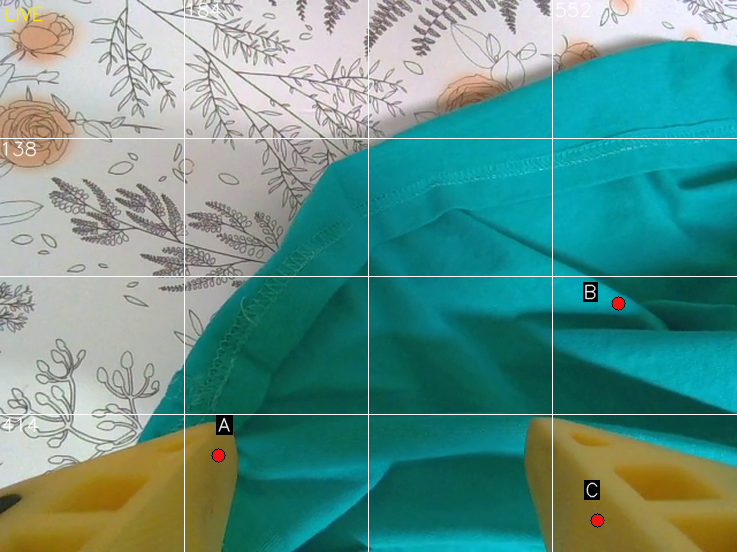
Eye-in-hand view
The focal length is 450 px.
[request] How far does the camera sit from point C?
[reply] 66 millimetres
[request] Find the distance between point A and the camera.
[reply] 86 millimetres
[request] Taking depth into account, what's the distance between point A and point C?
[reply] 66 millimetres
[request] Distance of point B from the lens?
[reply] 175 millimetres
